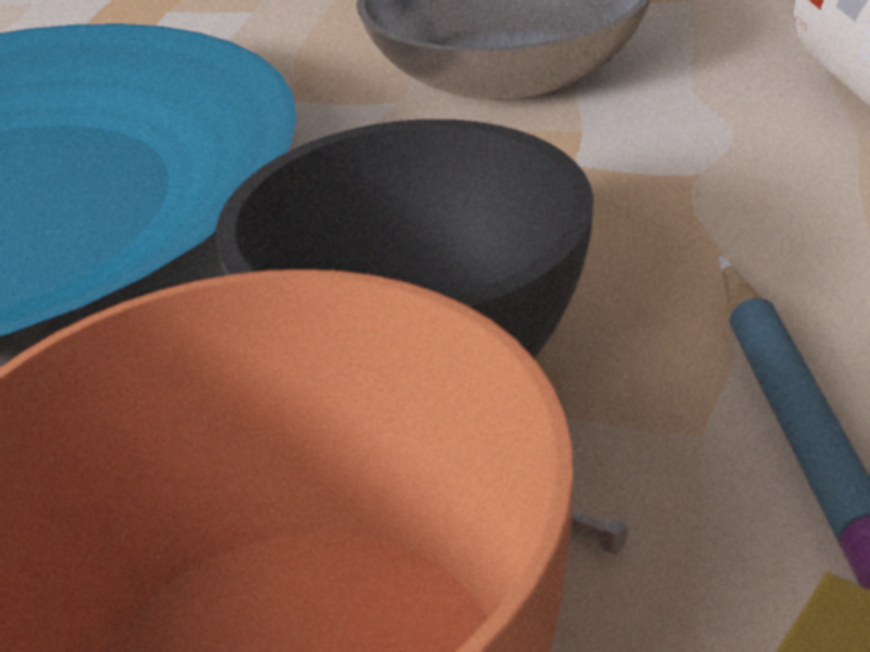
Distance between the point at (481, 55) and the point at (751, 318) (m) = 0.139
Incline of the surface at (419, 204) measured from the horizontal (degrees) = 68
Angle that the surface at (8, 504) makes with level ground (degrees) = 83
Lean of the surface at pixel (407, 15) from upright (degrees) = 38
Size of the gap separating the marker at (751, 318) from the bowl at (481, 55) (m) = 0.100
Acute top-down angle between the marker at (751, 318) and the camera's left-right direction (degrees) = 85
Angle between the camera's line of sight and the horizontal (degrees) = 37
